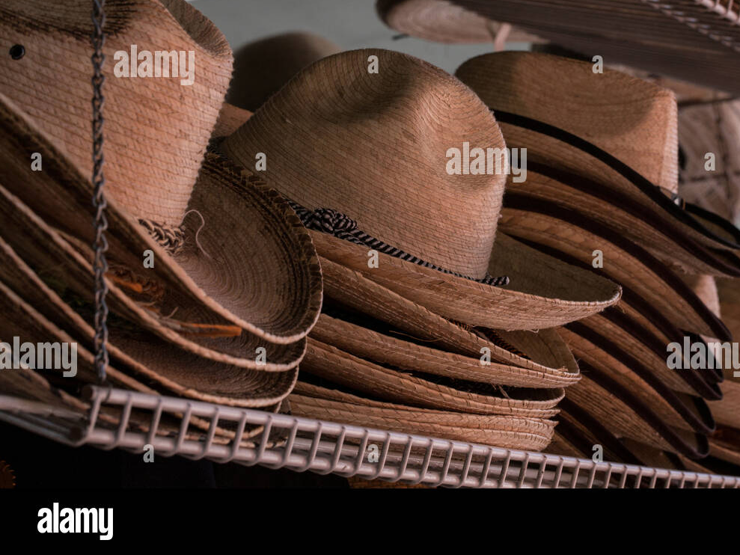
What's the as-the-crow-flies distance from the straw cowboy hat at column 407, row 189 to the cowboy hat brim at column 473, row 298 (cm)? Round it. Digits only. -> 12
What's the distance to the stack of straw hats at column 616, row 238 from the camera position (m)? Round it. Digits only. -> 1.52
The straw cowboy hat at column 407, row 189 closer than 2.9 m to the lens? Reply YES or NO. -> YES.
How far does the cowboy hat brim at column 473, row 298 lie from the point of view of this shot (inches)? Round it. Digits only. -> 50
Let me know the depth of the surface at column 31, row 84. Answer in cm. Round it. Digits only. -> 111
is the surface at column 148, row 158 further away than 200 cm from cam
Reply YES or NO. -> NO.
